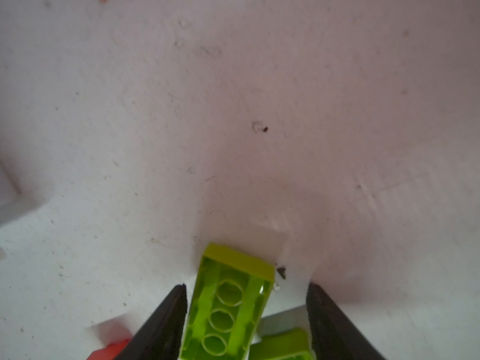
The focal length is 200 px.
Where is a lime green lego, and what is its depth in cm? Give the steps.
Position in the image: (234, 282)
Edges: (191, 299), (259, 318)
Size in pixels = √((259 − 191)² + (318 − 299)²) = 71 px
Actual size ≈ 3.3 cm
Depth = focal length × actual size ÷ size in pixels = 200 × 3.3 ÷ 71 = 9.3 cm
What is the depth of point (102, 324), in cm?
13.1
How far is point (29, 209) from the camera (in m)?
0.113
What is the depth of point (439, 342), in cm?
9.1
